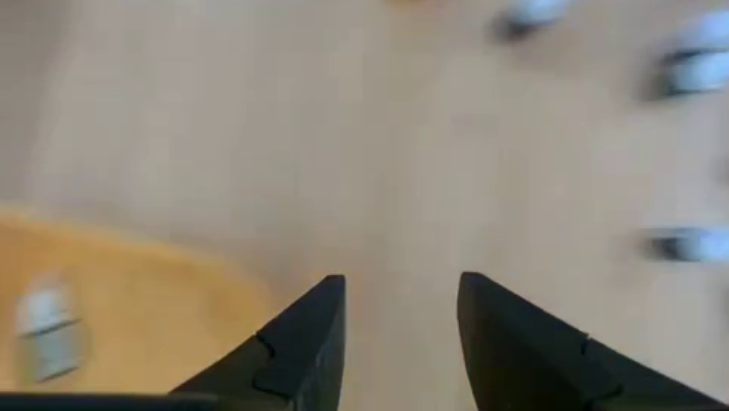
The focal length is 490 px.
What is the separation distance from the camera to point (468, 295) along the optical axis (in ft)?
0.313

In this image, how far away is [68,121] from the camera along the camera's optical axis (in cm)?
24.5

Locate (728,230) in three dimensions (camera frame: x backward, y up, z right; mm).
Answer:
(-303, -15, 220)

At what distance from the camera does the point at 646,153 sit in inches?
11.77

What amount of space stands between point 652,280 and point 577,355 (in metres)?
0.265

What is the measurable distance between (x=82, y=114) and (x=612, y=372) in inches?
10.44

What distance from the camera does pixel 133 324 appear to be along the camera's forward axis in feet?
0.780

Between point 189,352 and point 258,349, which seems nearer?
point 258,349

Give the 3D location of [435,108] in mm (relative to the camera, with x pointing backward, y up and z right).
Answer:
(-280, 55, 40)

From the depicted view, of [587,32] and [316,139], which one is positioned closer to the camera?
[316,139]

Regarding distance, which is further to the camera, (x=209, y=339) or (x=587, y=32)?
(x=587, y=32)

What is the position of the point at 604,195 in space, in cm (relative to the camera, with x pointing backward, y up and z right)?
(-29.2, 0.6, 14.0)

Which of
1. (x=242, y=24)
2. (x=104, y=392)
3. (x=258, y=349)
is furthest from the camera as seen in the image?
(x=242, y=24)

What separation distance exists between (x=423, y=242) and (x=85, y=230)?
6.82 inches

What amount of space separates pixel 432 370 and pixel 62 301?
193 millimetres

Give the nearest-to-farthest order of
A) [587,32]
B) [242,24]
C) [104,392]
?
[104,392] < [242,24] < [587,32]

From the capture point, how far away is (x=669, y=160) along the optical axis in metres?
0.301

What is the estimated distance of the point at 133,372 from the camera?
0.775 feet

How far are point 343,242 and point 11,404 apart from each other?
0.229 metres

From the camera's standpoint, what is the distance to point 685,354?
0.290 metres

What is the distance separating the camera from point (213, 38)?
0.262 m

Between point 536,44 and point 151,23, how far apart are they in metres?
0.219

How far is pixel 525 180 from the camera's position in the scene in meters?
0.284
